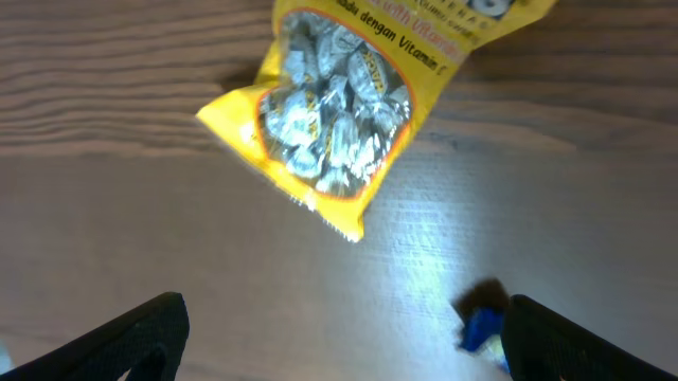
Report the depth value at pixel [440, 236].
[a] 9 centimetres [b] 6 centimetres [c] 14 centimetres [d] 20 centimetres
[d]
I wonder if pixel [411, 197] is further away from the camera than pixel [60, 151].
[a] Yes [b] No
[b]
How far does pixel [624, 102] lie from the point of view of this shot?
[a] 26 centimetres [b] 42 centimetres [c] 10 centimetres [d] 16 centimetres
[d]
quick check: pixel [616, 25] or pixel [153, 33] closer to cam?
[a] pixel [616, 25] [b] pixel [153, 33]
[a]
